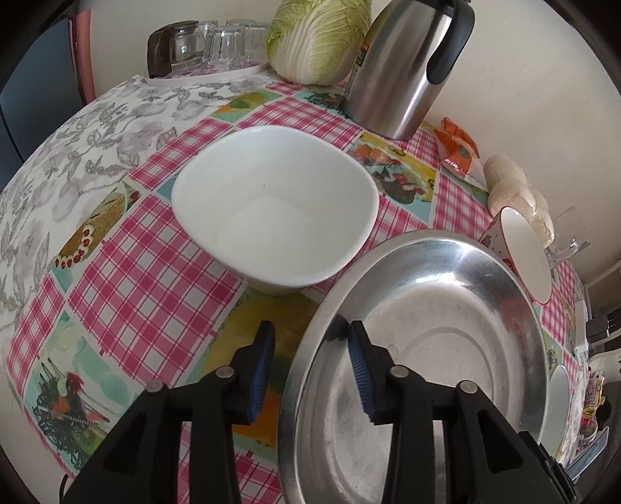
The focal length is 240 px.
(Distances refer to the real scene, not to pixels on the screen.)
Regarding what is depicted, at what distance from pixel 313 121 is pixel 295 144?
0.148 metres

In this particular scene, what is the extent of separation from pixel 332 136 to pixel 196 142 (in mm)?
156

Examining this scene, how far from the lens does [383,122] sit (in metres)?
0.273

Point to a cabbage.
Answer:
[318,39]

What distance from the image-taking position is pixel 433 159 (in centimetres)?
29.4

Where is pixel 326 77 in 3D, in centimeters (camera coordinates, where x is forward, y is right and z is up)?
(29.0, 2.8, 30.1)

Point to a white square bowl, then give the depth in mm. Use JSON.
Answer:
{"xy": [276, 217], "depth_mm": 185}

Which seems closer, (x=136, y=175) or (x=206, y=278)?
(x=206, y=278)

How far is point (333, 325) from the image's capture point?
105 millimetres

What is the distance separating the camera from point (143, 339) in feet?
0.412

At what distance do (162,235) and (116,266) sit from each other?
0.047 meters

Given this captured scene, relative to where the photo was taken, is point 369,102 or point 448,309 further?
point 369,102

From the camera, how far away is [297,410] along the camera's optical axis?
81 millimetres

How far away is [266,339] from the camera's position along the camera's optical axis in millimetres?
95

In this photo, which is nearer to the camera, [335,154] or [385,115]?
[335,154]

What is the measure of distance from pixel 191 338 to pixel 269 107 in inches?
11.25

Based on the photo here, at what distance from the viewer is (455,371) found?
0.136m

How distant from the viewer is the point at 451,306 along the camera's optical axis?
0.155 metres

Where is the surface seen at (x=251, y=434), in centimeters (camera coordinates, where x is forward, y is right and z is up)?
(11.8, -3.6, -10.4)
